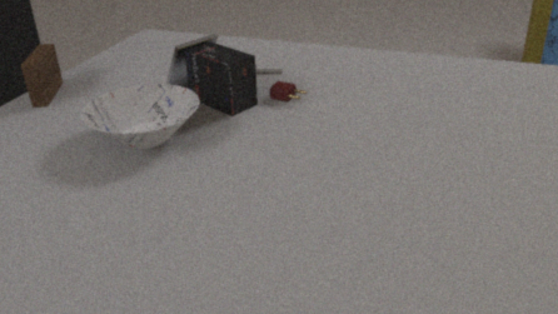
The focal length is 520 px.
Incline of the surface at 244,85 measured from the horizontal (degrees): 90
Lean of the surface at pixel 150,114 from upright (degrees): 45
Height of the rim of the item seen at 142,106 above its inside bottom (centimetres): 3.6
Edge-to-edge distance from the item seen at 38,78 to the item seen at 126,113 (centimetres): 11.4
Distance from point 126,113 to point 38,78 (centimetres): 14.3
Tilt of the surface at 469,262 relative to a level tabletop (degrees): 0
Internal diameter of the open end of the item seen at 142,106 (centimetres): 12.7
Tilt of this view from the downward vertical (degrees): 59
